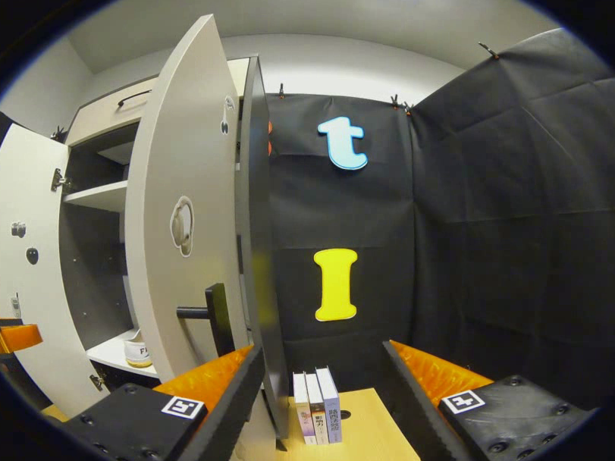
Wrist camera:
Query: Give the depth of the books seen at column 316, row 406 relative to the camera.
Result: In camera coordinates, the books seen at column 316, row 406 has a depth of 41.0 cm.
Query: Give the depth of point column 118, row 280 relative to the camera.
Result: In camera coordinates, point column 118, row 280 has a depth of 59.7 cm.
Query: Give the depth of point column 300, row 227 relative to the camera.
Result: In camera coordinates, point column 300, row 227 has a depth of 92.5 cm.
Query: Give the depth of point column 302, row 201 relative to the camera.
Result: In camera coordinates, point column 302, row 201 has a depth of 93.5 cm.
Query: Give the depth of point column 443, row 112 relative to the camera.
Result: In camera coordinates, point column 443, row 112 has a depth of 79.6 cm.
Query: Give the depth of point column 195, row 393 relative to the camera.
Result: In camera coordinates, point column 195, row 393 has a depth of 7.5 cm.
